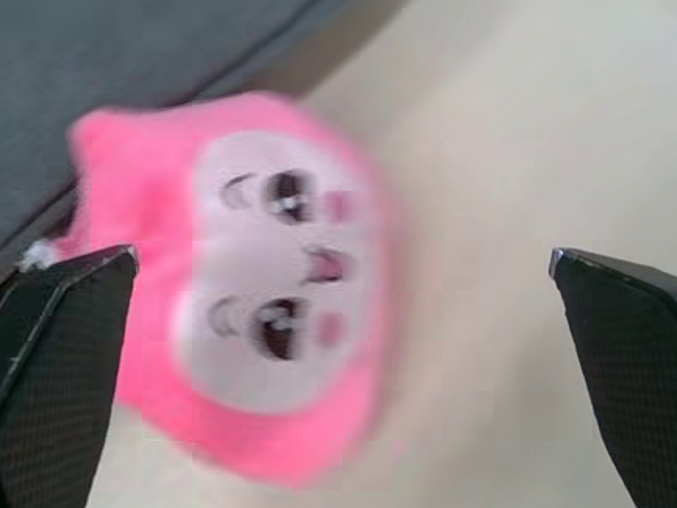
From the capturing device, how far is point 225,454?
0.127 meters

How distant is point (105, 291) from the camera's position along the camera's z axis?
8.7cm

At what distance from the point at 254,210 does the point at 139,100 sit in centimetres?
4.9

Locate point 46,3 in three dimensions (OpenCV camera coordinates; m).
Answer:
(-0.083, -0.071, 0.164)

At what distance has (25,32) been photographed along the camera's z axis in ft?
0.526

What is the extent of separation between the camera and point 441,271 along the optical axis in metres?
0.174

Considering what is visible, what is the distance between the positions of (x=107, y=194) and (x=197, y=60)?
5.0cm

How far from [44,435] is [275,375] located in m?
0.068

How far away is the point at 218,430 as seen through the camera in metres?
0.126

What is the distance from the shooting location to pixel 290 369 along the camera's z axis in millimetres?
132

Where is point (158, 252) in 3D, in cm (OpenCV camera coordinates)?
(-3.7, 0.0, 12.5)

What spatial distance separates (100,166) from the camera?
5.25 inches

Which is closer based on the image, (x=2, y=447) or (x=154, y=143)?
(x=2, y=447)

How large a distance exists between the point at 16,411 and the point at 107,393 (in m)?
0.026

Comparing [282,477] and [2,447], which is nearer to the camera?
[2,447]

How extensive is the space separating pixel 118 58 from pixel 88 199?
0.156ft

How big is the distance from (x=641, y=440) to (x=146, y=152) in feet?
0.348

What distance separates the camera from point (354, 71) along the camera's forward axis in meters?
0.197

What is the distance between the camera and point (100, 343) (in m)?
0.084

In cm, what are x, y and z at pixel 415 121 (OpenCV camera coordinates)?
(2.3, -4.1, 19.1)
